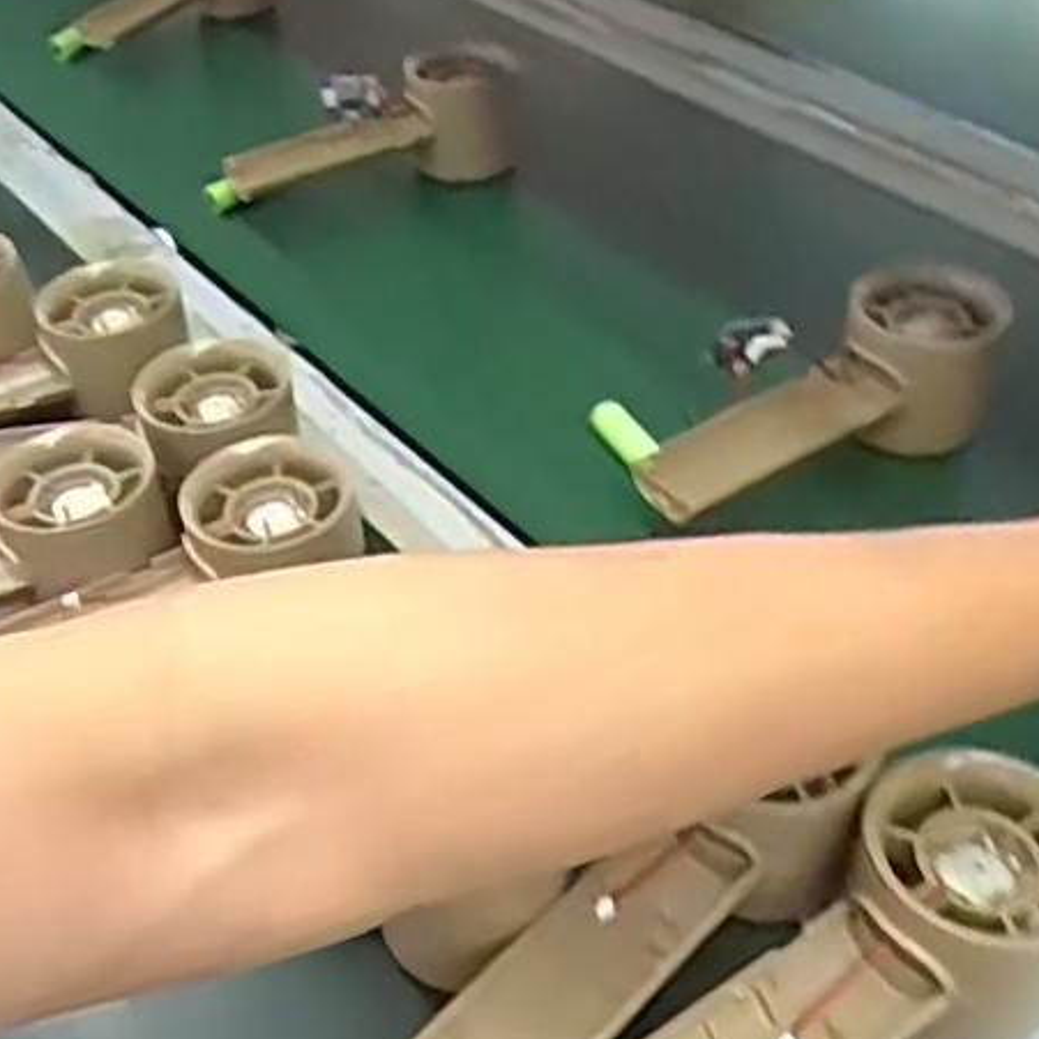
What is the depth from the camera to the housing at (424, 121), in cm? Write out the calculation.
Edges: (222, 163), (513, 137)
True size across the line of sight ~ 15.3 cm
Size in pixels = sqrt((513 - 222)**2 + (163 - 137)**2) = 292 px
Focal length ~ 1320 px
Depth = focal length * true size / size in pixels = 1320 * 15.3 / 292 = 69.2 cm
